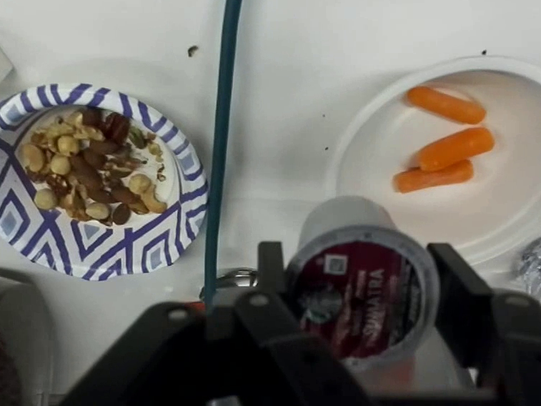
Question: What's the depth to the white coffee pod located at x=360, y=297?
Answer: Roughly 157 millimeters.

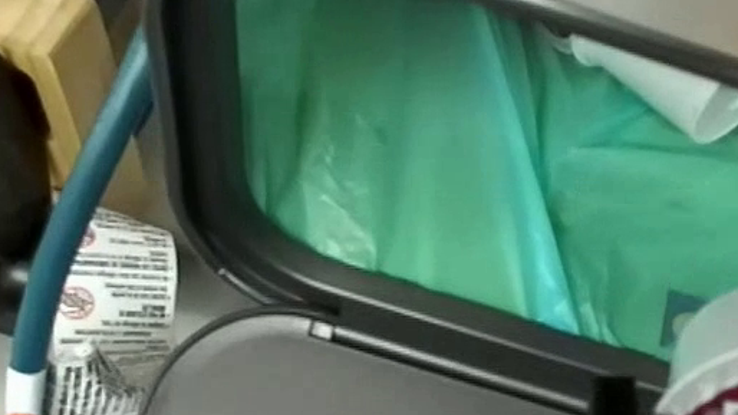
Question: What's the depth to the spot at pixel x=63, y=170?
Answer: Roughly 394 millimeters.

